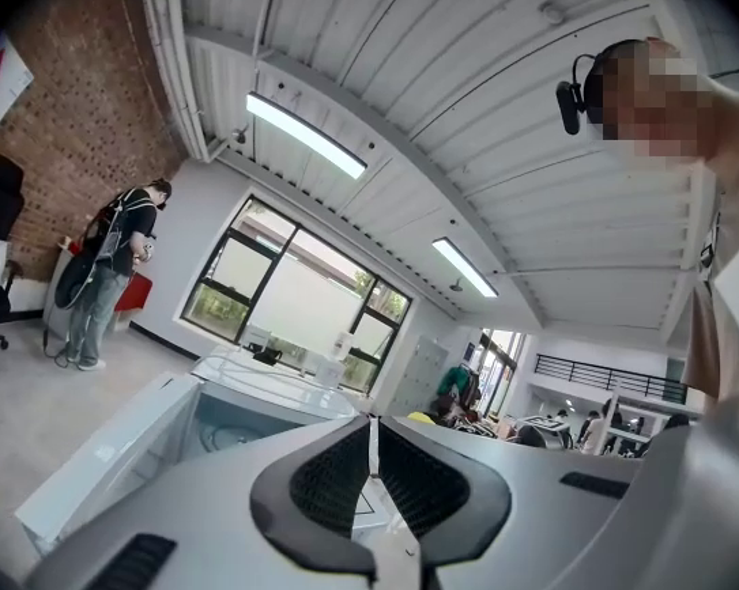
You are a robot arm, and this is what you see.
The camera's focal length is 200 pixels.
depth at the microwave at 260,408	0.37 meters
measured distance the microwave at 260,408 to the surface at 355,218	3.07 meters
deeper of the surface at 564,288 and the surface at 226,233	the surface at 226,233
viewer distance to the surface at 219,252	2.79 meters
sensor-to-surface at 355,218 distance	3.09 meters
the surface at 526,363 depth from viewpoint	4.96 meters
